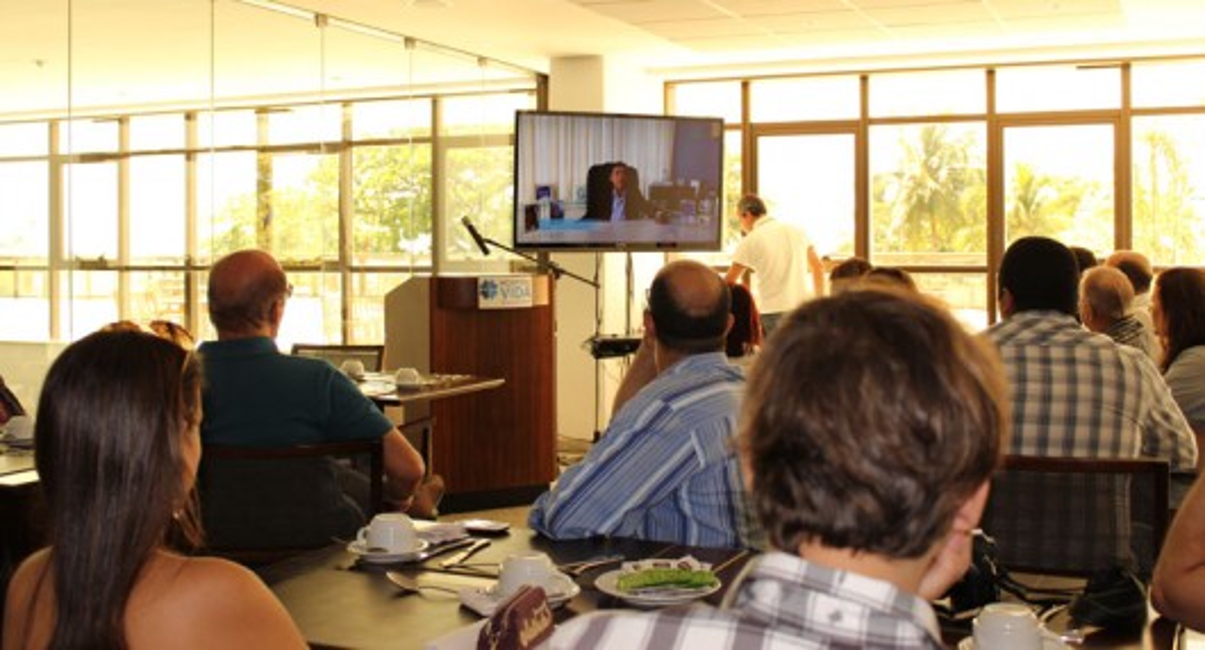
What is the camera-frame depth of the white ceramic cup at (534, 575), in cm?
227.9
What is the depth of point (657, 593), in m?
2.246
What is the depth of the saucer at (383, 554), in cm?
260.2
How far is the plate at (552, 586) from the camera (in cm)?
226.8
